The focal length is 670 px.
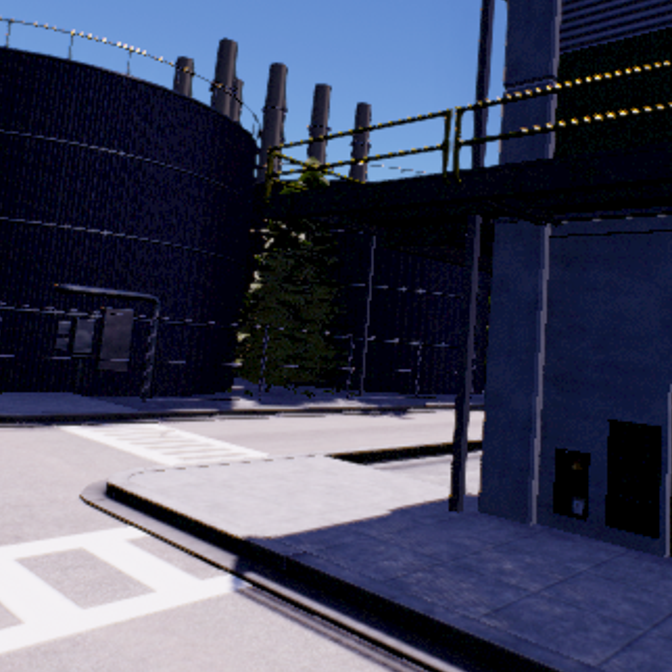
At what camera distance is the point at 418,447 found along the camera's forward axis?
726 inches

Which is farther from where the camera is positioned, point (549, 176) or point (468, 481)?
point (468, 481)

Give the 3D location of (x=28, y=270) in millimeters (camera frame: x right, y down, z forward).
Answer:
(-10815, -2519, 24210)

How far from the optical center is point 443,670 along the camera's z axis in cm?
637

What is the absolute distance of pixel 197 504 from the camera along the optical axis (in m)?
10.8

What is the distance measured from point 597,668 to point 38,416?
54.3ft

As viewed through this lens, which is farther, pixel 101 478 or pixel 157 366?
pixel 157 366

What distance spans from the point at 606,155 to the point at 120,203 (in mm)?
21674

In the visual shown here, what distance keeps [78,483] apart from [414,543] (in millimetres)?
6575

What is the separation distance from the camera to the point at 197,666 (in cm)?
633

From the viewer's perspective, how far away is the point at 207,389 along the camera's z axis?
29932 millimetres

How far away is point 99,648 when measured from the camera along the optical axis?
657cm

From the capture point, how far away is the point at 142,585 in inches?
320

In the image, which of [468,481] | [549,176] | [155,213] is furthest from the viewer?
[155,213]

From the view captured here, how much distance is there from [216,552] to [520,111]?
8515 mm

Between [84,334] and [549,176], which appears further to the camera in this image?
[84,334]

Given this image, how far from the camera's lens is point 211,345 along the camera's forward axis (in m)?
29.9

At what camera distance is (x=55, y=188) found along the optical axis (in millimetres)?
24382

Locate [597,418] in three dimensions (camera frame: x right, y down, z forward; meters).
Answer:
(4.07, 1.20, 10.31)

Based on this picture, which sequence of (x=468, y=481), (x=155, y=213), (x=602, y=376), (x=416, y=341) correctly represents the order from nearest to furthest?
1. (x=602, y=376)
2. (x=468, y=481)
3. (x=155, y=213)
4. (x=416, y=341)

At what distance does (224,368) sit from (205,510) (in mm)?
21263

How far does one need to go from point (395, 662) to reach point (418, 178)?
19.3ft

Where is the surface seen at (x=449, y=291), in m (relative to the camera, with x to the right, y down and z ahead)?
(7.10, -3.02, 40.76)
